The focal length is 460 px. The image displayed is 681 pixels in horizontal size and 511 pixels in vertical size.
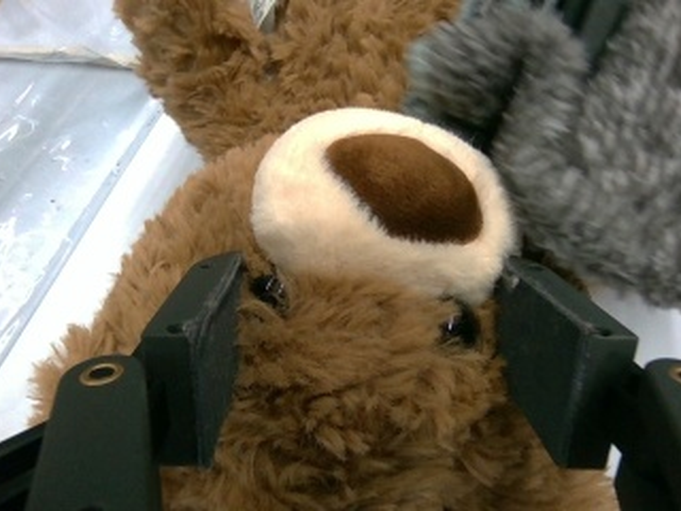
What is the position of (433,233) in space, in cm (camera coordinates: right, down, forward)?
(1.7, -0.4, 8.7)

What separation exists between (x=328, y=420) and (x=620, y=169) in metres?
0.083

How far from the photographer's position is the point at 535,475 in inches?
3.50

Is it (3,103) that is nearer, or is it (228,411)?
(228,411)

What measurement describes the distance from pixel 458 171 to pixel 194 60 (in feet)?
0.365

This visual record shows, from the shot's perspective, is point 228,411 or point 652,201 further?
point 652,201

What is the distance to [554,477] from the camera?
8.9 cm

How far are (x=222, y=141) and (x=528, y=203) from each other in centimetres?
11.1

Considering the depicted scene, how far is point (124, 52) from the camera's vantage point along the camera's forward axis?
1.009 ft

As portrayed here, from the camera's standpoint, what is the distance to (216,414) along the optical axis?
0.249 ft

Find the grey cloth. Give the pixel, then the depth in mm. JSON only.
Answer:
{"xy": [618, 182], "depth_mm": 104}

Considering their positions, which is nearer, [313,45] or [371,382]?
[371,382]

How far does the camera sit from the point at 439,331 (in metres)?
0.088

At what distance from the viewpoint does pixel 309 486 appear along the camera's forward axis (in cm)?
8.1

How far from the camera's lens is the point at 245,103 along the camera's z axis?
16.4cm

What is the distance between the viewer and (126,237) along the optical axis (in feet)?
0.770

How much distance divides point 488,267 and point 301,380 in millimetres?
41

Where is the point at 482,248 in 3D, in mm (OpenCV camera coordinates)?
(27, -1, 88)
